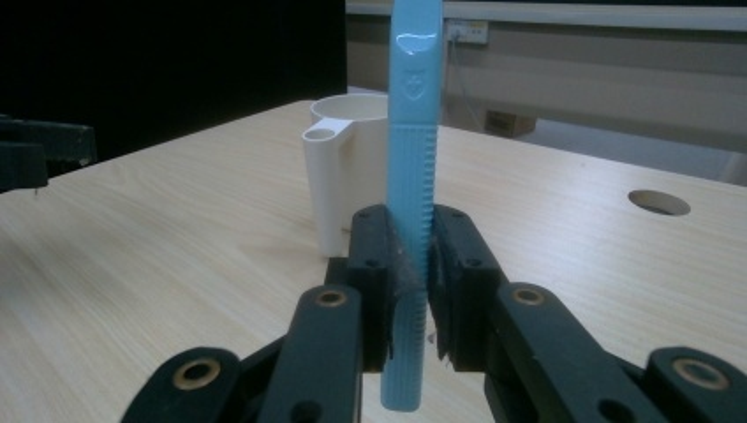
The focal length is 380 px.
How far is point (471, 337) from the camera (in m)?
0.073
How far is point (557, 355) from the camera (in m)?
0.053
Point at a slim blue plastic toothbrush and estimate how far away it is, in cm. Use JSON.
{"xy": [407, 96], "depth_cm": 7.7}
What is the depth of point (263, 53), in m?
1.070
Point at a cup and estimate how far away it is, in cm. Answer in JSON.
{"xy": [346, 134], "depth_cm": 25.7}
